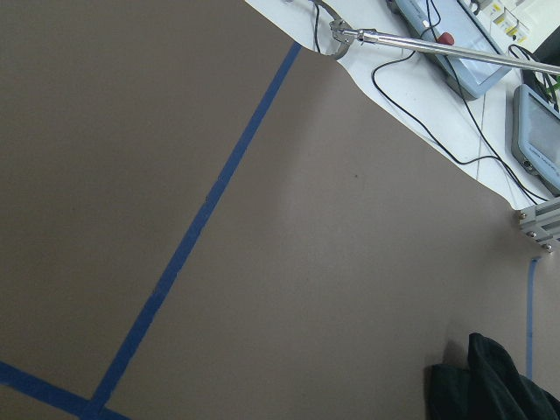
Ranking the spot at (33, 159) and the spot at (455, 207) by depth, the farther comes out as the spot at (455, 207).
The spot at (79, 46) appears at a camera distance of 13 inches.
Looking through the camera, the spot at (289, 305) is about 13 inches away.
